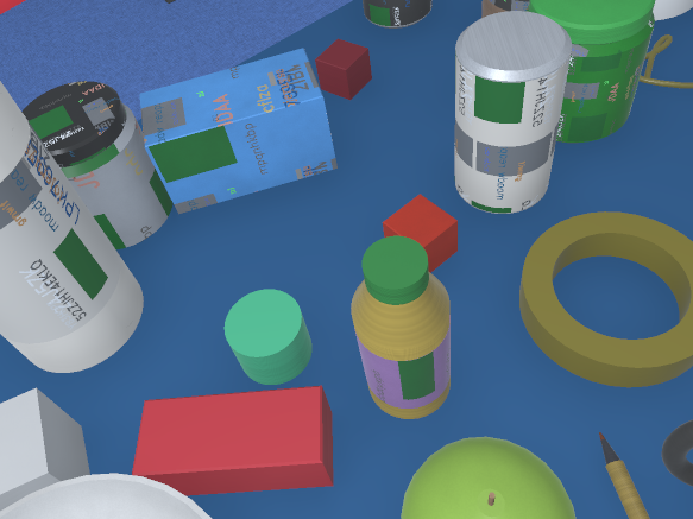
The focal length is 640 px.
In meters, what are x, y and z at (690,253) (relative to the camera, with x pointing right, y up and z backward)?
(0.205, 0.004, -0.386)

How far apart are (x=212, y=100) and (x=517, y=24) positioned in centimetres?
21.4

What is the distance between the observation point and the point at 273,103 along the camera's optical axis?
446 mm

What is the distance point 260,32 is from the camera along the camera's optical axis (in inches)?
85.10

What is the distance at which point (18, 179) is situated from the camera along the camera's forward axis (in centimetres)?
31.6

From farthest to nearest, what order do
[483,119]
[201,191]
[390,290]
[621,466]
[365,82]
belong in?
[365,82] → [201,191] → [483,119] → [621,466] → [390,290]

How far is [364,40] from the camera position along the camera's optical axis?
59.7 cm

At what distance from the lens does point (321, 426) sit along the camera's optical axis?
335 millimetres

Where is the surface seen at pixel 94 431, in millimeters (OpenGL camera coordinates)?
(-155, -106, -393)

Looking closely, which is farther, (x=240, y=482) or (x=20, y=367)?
(x=20, y=367)

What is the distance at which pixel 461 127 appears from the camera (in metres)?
0.41

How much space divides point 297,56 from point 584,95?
0.677 ft

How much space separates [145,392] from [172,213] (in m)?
0.15

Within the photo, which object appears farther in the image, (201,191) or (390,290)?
(201,191)

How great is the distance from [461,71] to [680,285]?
0.18 m

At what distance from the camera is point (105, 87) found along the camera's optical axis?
432 millimetres

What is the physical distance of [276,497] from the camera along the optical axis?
0.35 meters
